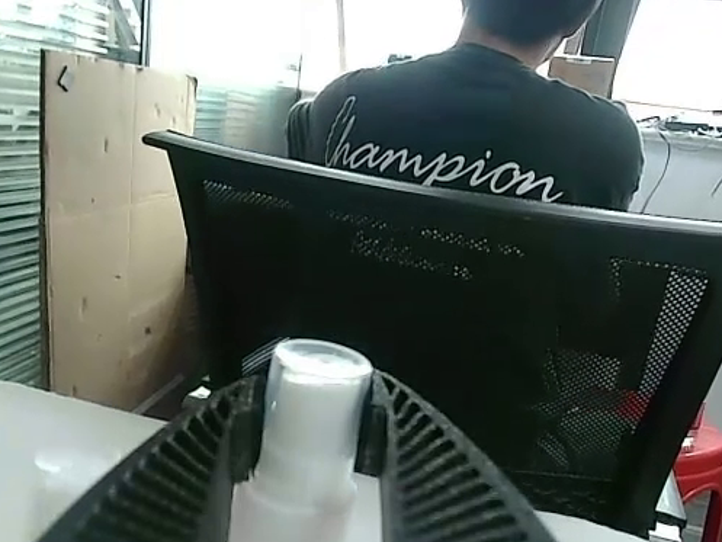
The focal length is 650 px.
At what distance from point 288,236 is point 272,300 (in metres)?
0.08

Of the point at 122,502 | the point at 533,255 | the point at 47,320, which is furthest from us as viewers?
the point at 47,320

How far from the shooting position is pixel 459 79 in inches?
28.80

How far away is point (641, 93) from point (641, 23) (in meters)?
0.19

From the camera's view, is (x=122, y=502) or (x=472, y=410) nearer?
(x=122, y=502)

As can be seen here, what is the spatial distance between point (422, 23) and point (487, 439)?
5.694 feet

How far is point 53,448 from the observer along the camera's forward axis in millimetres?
384

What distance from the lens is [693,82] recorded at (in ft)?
6.12

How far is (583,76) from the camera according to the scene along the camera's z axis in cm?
183.3

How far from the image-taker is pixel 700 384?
0.52 metres

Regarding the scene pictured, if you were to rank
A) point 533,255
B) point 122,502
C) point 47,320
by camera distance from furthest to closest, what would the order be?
point 47,320 > point 533,255 > point 122,502

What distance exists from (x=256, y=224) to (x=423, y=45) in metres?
1.70

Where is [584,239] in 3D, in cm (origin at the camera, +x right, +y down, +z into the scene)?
(14.8, -2.1, 44.1)

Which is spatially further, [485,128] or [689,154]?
[689,154]

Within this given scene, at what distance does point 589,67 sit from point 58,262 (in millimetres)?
1451

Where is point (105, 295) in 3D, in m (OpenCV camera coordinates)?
(-0.479, 0.046, 1.210)

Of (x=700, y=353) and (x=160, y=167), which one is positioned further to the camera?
(x=160, y=167)

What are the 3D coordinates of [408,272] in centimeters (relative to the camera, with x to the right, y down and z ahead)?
(3.8, 0.1, 51.9)

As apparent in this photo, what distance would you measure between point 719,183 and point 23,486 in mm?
1943

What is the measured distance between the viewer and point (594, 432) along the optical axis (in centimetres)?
57.6

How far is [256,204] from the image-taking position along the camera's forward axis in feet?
1.74

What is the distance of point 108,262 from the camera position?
120.7 centimetres

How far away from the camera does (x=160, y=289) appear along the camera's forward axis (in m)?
1.40
